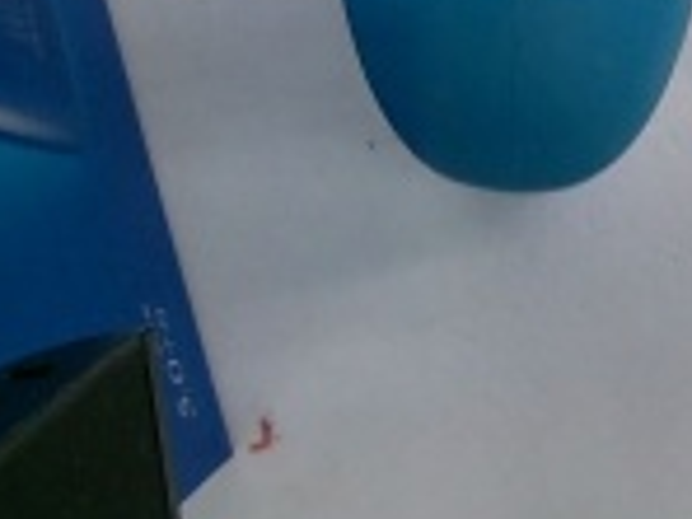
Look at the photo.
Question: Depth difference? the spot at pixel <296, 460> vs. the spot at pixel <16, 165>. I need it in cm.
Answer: 8.4

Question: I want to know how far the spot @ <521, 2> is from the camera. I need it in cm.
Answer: 12.9

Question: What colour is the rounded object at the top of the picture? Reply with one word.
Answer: Teal

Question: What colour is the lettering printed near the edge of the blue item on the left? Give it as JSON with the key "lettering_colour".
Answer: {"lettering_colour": "white"}

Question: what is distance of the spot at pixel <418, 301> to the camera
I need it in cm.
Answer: 30.6

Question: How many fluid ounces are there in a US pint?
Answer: There are 16 US fluid ounces in a US pint.

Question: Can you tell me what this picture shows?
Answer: It's a blurry close-up of a pale surface with a rounded teal object at the top, a blue item with white lettering on the left, a dark angular shape in the lower left corner and a small red mark near the bottom.

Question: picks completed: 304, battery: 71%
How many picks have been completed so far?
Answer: 304 picks have been completed so far.

